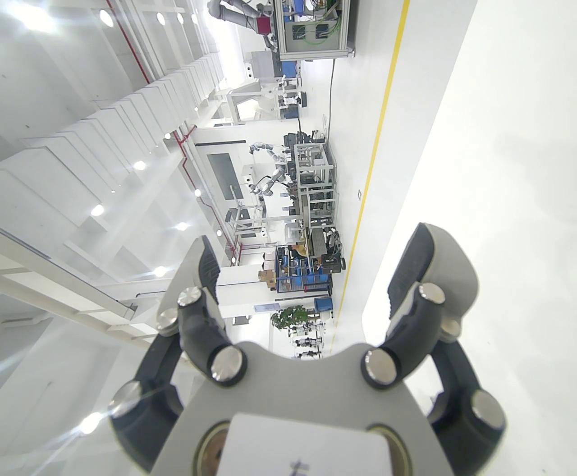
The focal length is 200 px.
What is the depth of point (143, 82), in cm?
434.8
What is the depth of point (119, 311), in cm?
446.6
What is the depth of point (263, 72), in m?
5.470
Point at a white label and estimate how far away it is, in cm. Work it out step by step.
Pixel: (261, 445)
Opposite edges: (225, 444), (387, 444)
Size in the image = 387 - 225 = 162 px
True size: about 3.5 cm
Depth = focal length * true size / size in the image = 200 * 3.5 / 162 = 4.3 cm
